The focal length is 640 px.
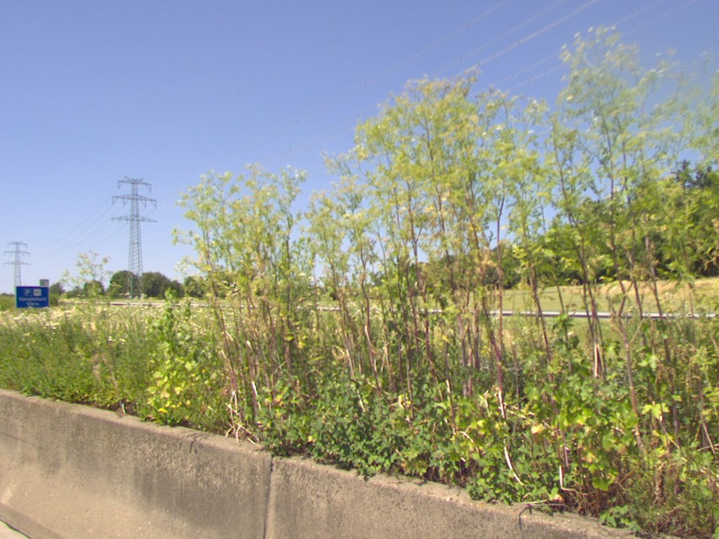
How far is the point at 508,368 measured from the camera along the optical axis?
3261mm

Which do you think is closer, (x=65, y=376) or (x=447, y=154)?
(x=447, y=154)

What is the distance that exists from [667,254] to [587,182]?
1.40ft

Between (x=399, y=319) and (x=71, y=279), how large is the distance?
2.72 metres

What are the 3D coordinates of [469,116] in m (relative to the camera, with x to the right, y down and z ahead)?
(0.49, -0.66, 2.87)

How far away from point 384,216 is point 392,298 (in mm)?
572

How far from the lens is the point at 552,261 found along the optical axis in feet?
8.31

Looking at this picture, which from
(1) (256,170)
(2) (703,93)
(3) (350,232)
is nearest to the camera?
(2) (703,93)

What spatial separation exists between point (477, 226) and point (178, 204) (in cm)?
186

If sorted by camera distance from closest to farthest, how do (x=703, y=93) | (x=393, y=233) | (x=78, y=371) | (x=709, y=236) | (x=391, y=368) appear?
(x=709, y=236), (x=703, y=93), (x=393, y=233), (x=391, y=368), (x=78, y=371)

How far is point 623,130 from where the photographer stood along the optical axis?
219cm

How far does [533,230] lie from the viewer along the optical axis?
2728 millimetres

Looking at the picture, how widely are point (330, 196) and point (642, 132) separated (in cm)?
162

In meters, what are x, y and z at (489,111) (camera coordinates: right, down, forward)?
(0.51, -0.60, 2.51)

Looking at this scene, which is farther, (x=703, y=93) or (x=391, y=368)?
(x=391, y=368)

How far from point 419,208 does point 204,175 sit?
140 centimetres

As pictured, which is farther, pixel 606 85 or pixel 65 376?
pixel 65 376

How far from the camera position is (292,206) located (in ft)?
10.9

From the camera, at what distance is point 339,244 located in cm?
340

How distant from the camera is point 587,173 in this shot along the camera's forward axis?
88.1 inches

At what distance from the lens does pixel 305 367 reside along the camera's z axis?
3897 millimetres

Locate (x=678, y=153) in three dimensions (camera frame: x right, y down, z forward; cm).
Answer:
(116, -41, 232)

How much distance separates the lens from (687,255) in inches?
87.7
